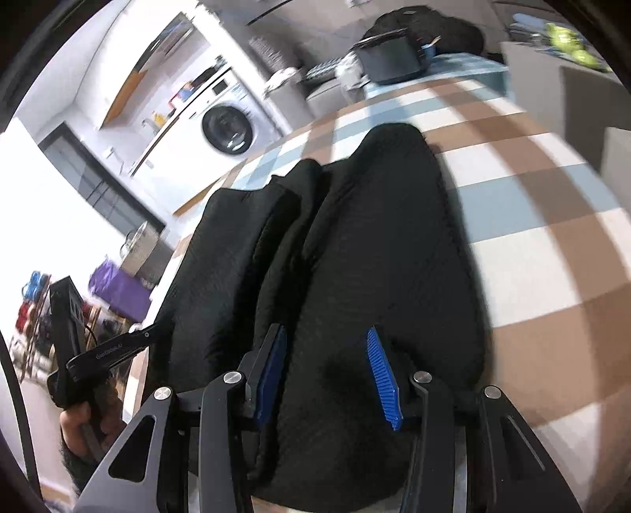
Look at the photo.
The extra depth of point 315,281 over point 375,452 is 80 millimetres.
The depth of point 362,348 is 128 millimetres.
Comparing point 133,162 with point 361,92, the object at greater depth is point 133,162.
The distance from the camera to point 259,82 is 1363 millimetres.
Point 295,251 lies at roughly 184 millimetres from the camera.
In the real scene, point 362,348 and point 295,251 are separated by 92 millimetres, point to point.
